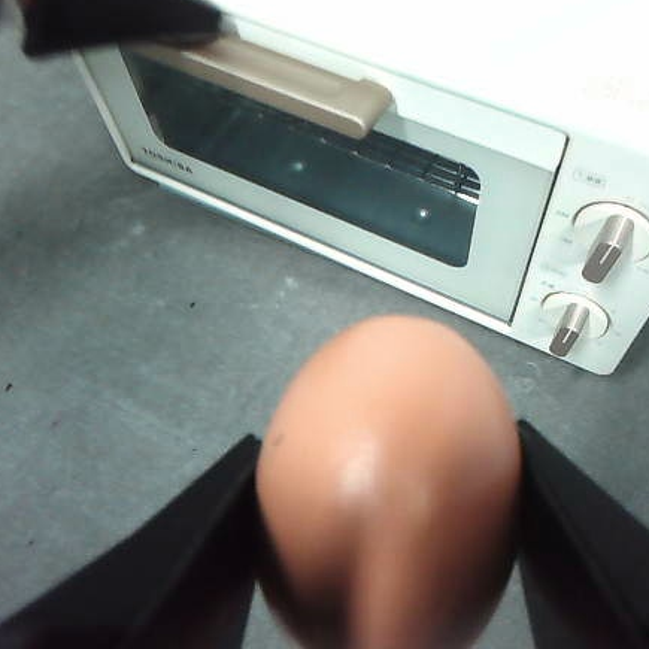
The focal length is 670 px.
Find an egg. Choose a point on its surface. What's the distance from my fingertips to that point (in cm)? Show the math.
Where the fingertips would meet: at (388, 450), depth ≈ 12.3 cm
Egg: at (390, 466), depth ≈ 9.1 cm
Ahead = object depth - fingertip depth = 9.1 - 12.3 = -3.2 cm
Right of the fingertips ≈ 0.0 cm
Down from the fingertips ≈ -0.6 cm
Distance = √(ahead² + right² + down²) = √((-3.2)² + 0.0² + (-0.6)²) = 3.3 cm
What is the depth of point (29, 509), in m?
0.39
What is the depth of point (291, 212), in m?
0.44
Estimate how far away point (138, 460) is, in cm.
40.1
